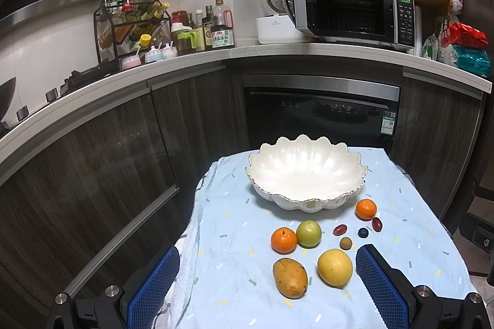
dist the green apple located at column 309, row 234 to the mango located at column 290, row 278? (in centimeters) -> about 9.5 centimeters
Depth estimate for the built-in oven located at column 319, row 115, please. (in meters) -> about 0.732 meters
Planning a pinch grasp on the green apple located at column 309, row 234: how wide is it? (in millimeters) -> about 46 millimeters
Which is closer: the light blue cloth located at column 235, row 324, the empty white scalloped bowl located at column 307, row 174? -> the light blue cloth
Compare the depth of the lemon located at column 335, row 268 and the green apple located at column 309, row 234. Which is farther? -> the green apple
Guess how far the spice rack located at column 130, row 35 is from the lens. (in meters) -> about 0.662 meters
